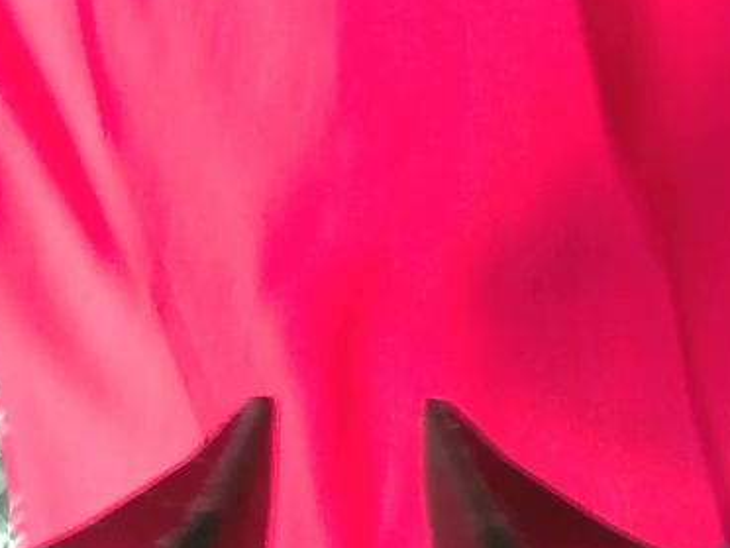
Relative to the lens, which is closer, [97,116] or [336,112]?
[336,112]

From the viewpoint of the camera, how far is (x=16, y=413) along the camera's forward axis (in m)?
0.256

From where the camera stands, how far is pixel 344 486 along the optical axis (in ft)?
0.612

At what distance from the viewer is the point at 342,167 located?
0.167 m

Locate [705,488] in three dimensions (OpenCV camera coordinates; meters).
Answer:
(0.067, 0.042, 0.149)

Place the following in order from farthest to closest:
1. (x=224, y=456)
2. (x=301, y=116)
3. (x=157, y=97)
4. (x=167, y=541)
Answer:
(x=157, y=97)
(x=301, y=116)
(x=224, y=456)
(x=167, y=541)

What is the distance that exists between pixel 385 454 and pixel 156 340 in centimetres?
7.2

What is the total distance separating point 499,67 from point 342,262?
0.175 ft

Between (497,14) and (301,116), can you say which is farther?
(301,116)

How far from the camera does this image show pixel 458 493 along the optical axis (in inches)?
3.87

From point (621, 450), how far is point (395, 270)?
0.196 feet

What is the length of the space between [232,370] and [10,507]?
14.4 cm

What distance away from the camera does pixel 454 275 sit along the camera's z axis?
162 millimetres

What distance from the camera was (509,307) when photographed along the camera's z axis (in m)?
0.159

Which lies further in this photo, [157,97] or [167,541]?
[157,97]

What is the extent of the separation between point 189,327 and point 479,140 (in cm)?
9.2

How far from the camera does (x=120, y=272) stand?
0.688ft

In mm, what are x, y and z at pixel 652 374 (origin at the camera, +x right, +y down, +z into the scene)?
(56, 19, 148)

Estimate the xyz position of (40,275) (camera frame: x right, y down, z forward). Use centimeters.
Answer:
(-9.7, 0.1, 22.8)

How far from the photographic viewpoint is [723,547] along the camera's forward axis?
14.9cm

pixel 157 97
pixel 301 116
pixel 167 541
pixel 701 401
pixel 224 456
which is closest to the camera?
pixel 167 541

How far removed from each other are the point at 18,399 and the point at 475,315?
16.9 centimetres

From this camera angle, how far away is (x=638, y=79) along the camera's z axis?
13.7 centimetres
